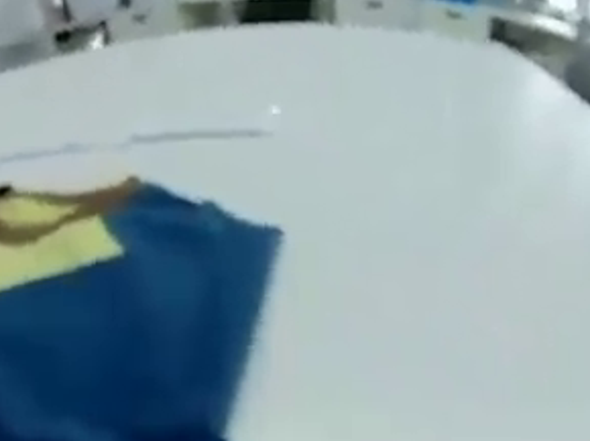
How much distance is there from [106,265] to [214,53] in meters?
0.510

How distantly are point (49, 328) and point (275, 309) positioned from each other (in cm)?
10.2

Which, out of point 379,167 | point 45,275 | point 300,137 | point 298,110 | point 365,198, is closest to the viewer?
point 45,275

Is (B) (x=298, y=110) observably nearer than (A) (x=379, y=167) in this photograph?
No

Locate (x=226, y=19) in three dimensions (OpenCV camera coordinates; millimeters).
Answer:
(-386, -1465, 2825)

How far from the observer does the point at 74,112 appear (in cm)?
45.1

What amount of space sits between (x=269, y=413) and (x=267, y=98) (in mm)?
339

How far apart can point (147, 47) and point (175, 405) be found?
78.1 centimetres

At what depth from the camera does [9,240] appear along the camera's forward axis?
0.749 ft

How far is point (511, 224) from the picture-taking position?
9.44 inches

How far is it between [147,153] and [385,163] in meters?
0.182

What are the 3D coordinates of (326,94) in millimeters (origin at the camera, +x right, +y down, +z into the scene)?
(37, -128, 424)

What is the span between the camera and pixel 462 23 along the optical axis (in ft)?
6.480

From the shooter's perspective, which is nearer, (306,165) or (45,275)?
(45,275)

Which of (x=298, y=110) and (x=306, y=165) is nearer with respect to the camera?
(x=306, y=165)

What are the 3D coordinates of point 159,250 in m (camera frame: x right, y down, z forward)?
(-0.068, 0.015, 0.209)

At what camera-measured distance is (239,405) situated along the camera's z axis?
141 mm

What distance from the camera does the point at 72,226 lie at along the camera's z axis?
0.769ft

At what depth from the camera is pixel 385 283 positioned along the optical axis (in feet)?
0.643

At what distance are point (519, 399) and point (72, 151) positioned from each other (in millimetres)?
379

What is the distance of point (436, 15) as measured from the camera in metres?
1.975

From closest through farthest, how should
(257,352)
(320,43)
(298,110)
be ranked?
(257,352) < (298,110) < (320,43)

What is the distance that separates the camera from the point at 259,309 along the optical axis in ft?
0.579
